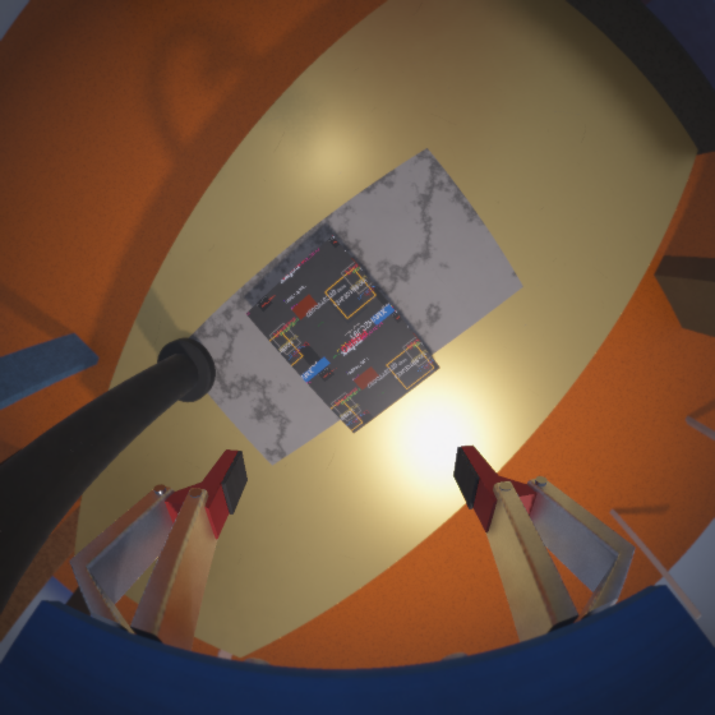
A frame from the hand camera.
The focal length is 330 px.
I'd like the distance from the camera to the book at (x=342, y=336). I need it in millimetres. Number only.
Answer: 385
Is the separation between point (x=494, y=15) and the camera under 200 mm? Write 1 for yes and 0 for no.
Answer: 0
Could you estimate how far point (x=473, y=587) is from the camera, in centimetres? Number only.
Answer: 173.4
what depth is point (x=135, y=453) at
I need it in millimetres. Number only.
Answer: 467
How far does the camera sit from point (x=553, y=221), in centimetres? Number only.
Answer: 36.9
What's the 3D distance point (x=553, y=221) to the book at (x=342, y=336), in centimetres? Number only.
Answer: 32.8
